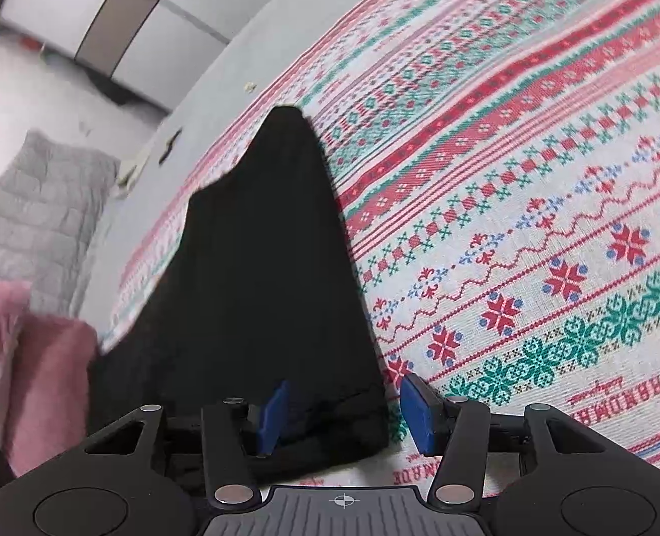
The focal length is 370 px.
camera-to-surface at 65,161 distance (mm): 1336
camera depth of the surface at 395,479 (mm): 125
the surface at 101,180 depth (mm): 1398
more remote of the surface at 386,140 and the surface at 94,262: surface at 94,262
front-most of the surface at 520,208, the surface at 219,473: surface at 219,473
